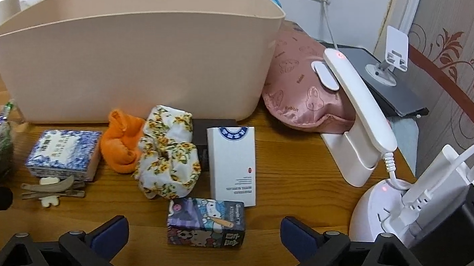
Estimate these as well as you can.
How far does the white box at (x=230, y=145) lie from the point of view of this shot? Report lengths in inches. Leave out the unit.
7.0

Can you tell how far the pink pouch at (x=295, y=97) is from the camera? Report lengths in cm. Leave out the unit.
22.8

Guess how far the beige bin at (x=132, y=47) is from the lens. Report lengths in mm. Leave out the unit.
171

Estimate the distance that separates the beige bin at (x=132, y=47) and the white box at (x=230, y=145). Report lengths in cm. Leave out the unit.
10.6

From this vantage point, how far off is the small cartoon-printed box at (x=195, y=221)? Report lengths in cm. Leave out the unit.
15.6

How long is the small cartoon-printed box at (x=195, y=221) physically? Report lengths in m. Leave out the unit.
0.049

